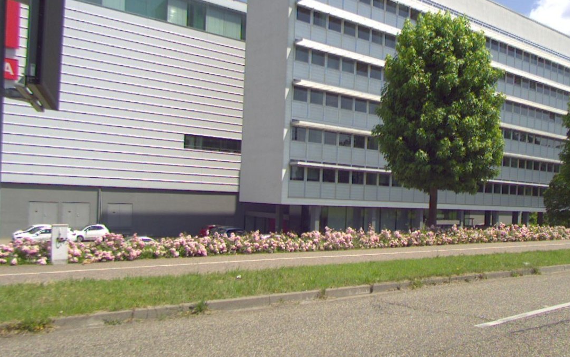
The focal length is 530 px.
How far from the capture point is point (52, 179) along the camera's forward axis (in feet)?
170

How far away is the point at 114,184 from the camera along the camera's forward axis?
180 ft

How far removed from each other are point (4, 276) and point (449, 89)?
14310 millimetres

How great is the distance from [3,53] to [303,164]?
128ft

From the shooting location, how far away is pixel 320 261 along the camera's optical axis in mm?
11754

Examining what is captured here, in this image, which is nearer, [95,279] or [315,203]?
[95,279]

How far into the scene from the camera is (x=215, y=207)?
61.2m

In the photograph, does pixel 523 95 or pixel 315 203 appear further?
pixel 523 95

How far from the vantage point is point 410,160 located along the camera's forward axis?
18.2 metres

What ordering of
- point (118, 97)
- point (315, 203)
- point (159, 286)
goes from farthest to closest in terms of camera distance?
point (118, 97) → point (315, 203) → point (159, 286)

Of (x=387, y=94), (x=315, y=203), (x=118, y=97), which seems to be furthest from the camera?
(x=118, y=97)

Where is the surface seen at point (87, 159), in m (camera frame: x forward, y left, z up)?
(53.48, 19.10, 1.72)

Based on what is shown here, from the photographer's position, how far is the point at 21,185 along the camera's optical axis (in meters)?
50.6

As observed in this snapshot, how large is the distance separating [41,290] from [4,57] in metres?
3.23

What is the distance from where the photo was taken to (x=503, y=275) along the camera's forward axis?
10680 mm

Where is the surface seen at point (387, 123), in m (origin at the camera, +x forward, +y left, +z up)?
(18.86, -3.74, 1.91)

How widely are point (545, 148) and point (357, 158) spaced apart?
34.4 m

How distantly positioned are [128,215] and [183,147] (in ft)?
29.5

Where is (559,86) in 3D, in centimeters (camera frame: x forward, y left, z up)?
(7114, -3855, 1250)

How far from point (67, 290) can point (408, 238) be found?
36.7 ft

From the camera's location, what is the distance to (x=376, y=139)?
787 inches

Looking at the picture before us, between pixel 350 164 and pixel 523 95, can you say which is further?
pixel 523 95

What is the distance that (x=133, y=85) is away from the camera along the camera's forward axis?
184ft
